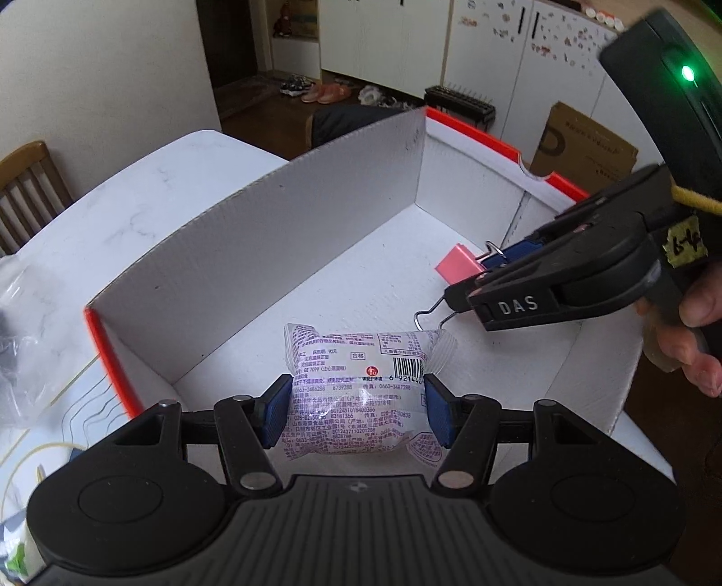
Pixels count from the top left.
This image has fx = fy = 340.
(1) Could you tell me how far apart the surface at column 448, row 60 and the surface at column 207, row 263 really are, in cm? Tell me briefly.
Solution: ~185cm
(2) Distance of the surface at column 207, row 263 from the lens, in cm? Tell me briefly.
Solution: 18cm from the camera.
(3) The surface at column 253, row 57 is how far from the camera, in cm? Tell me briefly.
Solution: About 229cm.
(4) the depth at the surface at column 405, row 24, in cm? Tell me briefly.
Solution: It's roughly 139cm from the lens.
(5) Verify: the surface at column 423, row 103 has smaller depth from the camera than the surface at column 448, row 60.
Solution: No.
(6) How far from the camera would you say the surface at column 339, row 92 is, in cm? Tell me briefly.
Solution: That's 202cm.
